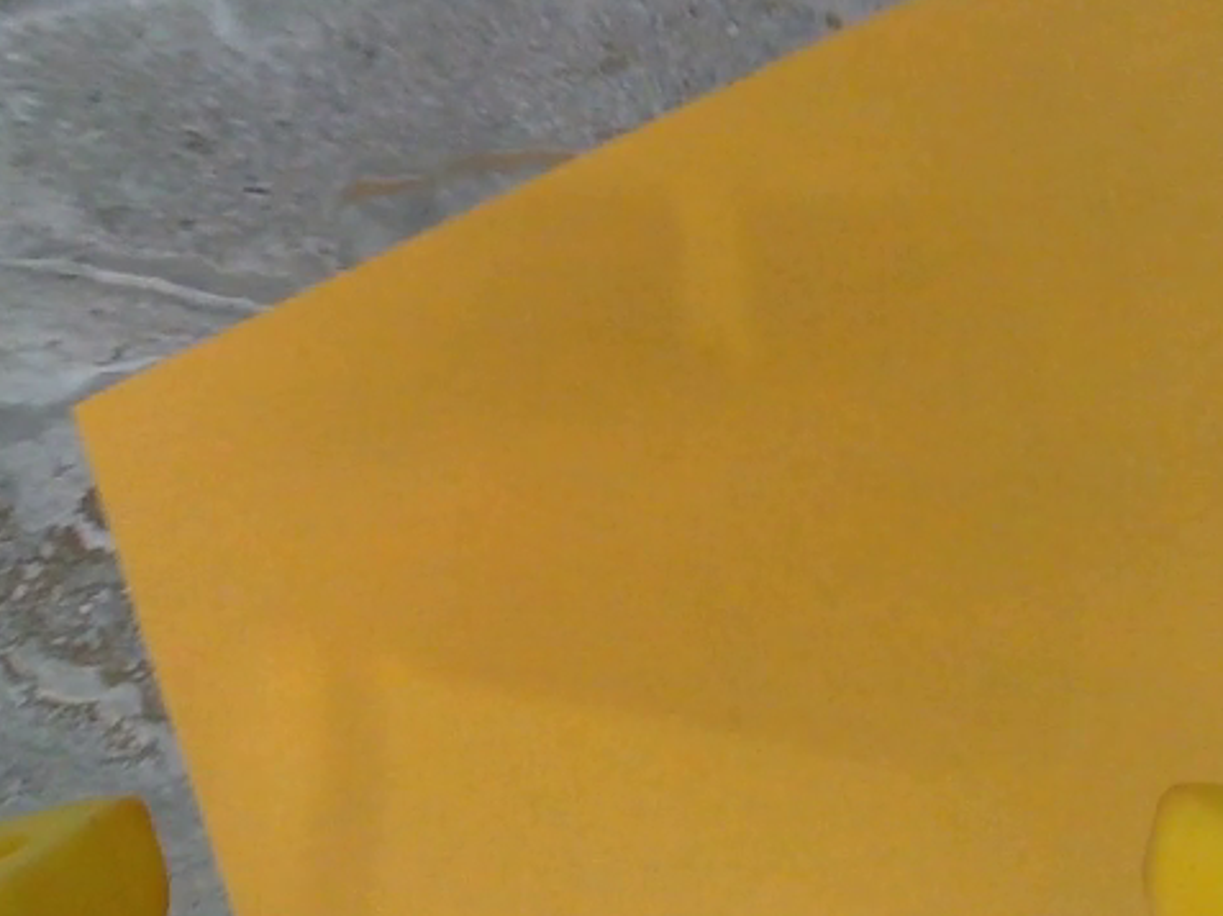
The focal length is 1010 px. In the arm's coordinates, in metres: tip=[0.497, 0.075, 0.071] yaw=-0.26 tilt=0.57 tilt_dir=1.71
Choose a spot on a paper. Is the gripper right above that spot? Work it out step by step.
Paper: at (703, 591)
Going straight down, the gripper lands at: (743, 735)
Gap right in the image ~ -0.005 m
Gap up in the image ~ 0.020 m
Image right, in the arm's axes = (cos(yaw), sin(yaw)) = (cos(-0.26), sin(-0.26)) = (0.966, -0.257)
Image up, in the arm's axes = (-sin(yaw), cos(yaw)) = (0.257, 0.966)
Move = gap right * image right + gap up * image up = -0.005 * (0.966, -0.257) + 0.020 * (0.257, 0.966) = (0.000, 0.021) m
New position = tip + move = (0.497, 0.075) + (0.000, 0.021) = (0.497, 0.096) m
Length of the move = sqrt(0.000**2 + 0.021**2) = 0.021 m
Lined up (within 0.02 m)? 0.021 >= 0.02, so no
